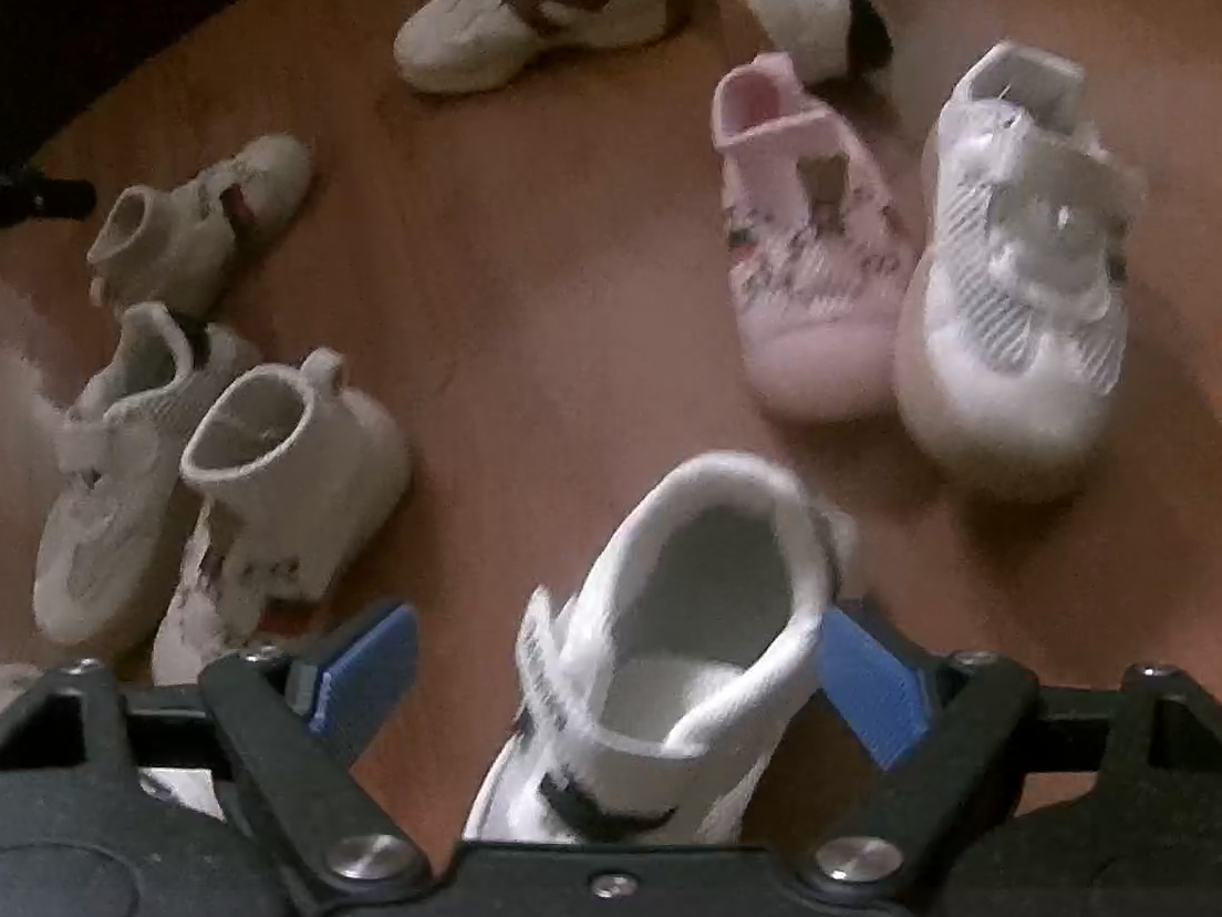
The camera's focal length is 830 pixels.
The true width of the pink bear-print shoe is 0.06 m.
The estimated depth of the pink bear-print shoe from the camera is 0.25 m.
